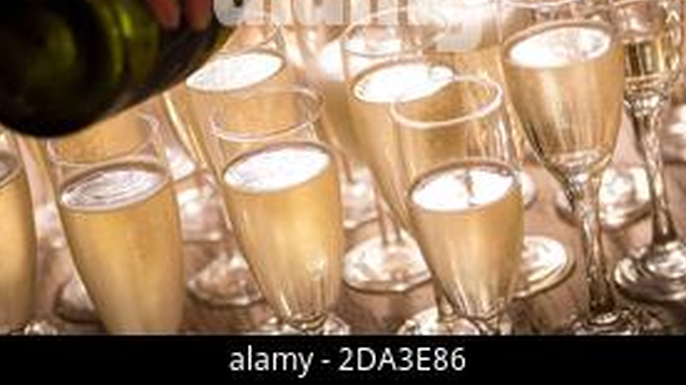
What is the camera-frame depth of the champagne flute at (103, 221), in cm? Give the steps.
Edge pixels: (124, 112), (146, 333)
Real size across the line of sight ≈ 17.3 cm
Size in the image = √((146 − 124)² + (333 − 112)²) = 222 px
Focal length ≈ 1920 px
Distance = focal length × real size / size in the image = 1920 × 17.3 / 222 = 149.6 cm
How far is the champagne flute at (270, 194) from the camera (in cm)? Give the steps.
Edge pixels: (259, 89), (321, 334)
Real size across the line of sight ≈ 18.8 cm
Size in the image = √((321 − 259)² + (334 − 89)²) = 253 px
Distance = focal length × real size / size in the image = 1920 × 18.8 / 253 = 142.7 cm
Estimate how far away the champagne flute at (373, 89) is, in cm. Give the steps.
Edge pixels: (388, 9), (437, 334)
Real size across the line of sight ≈ 25.4 cm
Size in the image = √((437 − 388)² + (334 − 9)²) = 329 px
Distance = focal length × real size / size in the image = 1920 × 25.4 / 329 = 148.2 cm
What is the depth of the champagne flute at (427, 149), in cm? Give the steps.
Edge pixels: (463, 75), (479, 332)
Real size across the line of sight ≈ 18.3 cm
Size in the image = √((479 − 463)² + (332 − 75)²) = 257 px
Distance = focal length × real size / size in the image = 1920 × 18.3 / 257 = 136.7 cm
